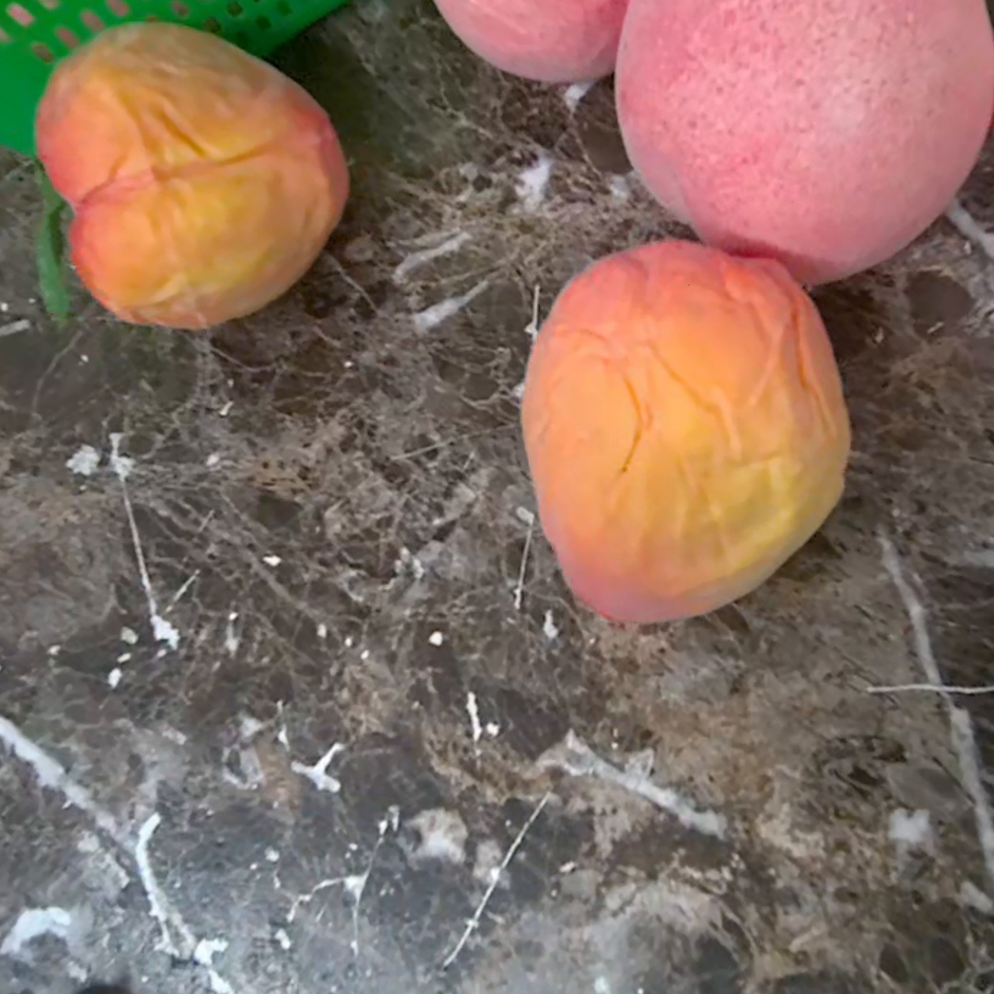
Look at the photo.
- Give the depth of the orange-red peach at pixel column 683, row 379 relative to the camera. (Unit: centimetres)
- ~17.5 centimetres
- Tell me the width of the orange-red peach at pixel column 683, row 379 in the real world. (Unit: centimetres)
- ~6.2 centimetres
